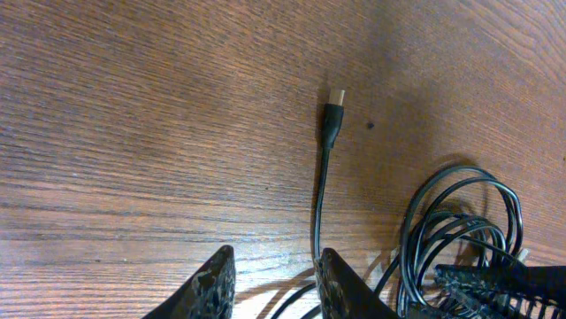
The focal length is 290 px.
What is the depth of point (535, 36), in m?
0.209
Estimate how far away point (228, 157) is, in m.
0.129
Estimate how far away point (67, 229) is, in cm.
10.8
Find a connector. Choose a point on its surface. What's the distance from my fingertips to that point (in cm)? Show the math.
Where the fingertips would meet: at (280, 261), depth: about 9.5 cm
Connector: at (332, 106), depth: about 14.5 cm
Ahead = object depth - fingertip depth = 14.5 - 9.5 = 5.0 cm
Right of the fingertips: about 2.6 cm
Down from the fingertips: about -6.0 cm
Straight-line distance = sqrt(ahead^2 + right^2 + down^2) = sqrt(5.0^2 + 2.6^2 + (-6.0)^2) = 8.2 cm
